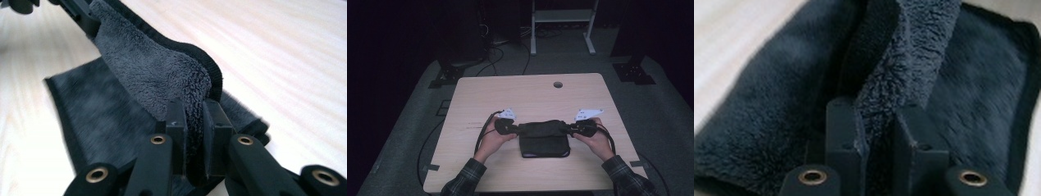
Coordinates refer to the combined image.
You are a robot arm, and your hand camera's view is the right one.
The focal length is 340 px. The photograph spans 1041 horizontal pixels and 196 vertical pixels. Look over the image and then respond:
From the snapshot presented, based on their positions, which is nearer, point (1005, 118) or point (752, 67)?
point (752, 67)

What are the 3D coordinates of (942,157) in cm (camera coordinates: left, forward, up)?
(-1.7, 7.8, -1.4)

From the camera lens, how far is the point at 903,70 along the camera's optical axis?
0.332 feet

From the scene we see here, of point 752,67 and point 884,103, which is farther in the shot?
point 752,67

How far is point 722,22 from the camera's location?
0.205 m

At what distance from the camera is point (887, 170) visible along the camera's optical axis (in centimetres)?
9.6

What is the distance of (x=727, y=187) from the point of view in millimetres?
139

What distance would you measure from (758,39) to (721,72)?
0.033 meters

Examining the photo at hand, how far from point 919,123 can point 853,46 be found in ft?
0.124

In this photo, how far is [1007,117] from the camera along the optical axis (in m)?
0.213

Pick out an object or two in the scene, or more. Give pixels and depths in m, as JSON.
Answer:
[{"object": "fleece", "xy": [901, 47], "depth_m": 0.103}]

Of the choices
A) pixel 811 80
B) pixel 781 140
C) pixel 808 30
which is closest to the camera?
pixel 781 140

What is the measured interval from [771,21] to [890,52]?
138 mm

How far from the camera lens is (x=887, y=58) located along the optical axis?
0.101 m

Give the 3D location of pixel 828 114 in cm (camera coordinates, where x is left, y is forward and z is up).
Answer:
(1.1, 9.3, -0.5)

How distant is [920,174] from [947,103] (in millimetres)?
135

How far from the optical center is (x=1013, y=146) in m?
0.205

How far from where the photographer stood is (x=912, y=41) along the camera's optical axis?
11.8cm
